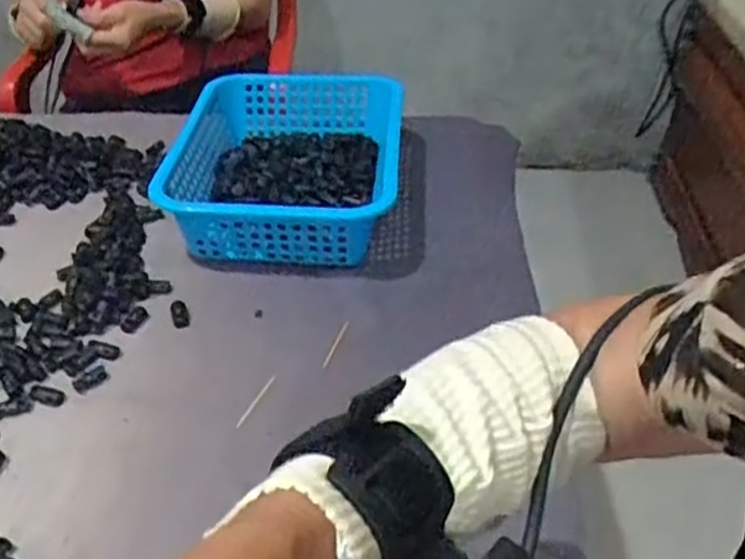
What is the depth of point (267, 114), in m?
0.76
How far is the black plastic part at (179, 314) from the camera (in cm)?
67.8
